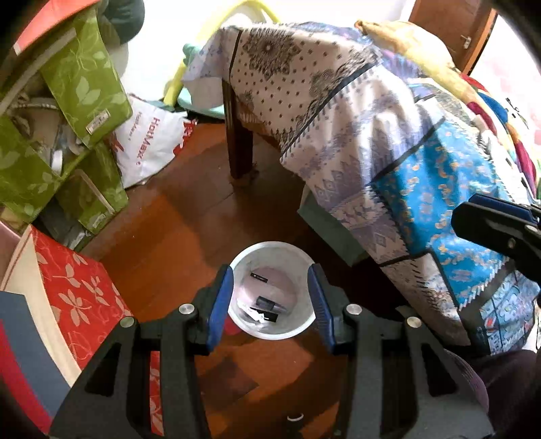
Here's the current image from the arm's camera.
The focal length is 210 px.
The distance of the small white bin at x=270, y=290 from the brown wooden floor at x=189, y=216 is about 330 mm.
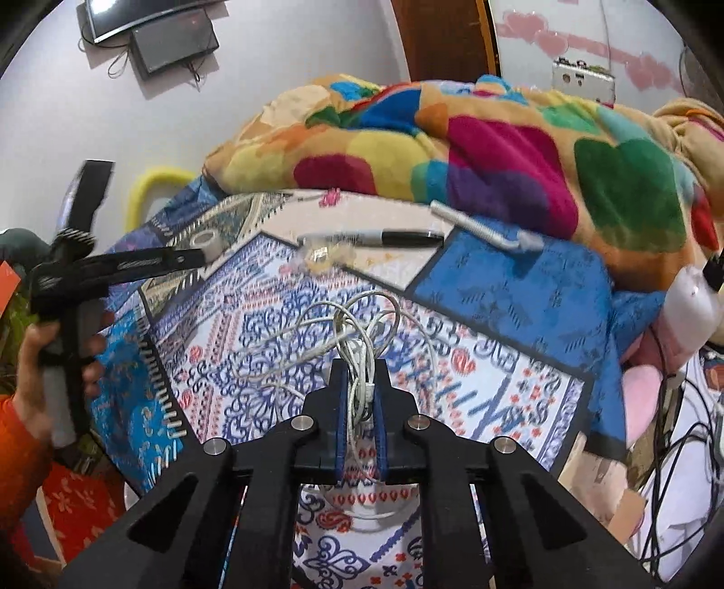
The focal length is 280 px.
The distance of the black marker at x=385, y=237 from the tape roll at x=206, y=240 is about 212 mm.
